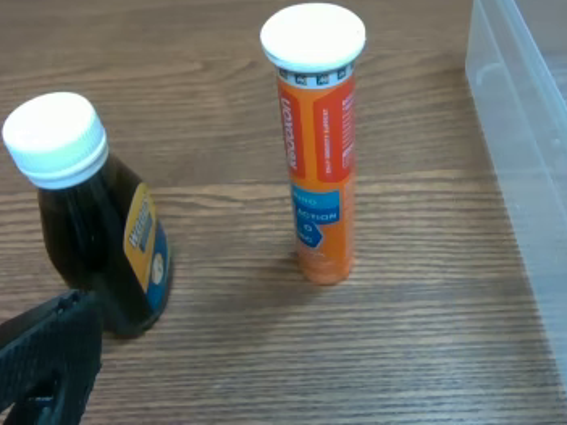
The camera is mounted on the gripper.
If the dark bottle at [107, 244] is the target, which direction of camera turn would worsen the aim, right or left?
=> right
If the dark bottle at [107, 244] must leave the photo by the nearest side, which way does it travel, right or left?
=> left
